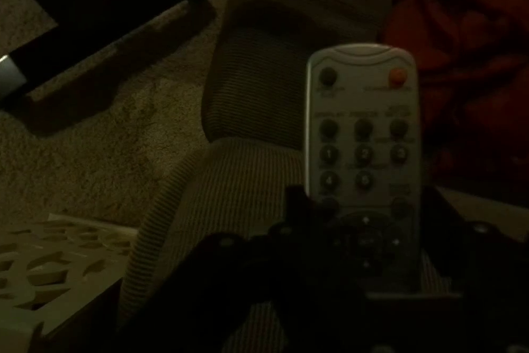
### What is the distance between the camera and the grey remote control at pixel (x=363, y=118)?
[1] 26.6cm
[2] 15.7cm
2

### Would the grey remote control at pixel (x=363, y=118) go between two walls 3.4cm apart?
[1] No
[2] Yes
1

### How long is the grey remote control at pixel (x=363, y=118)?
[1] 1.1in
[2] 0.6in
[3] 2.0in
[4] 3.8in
4

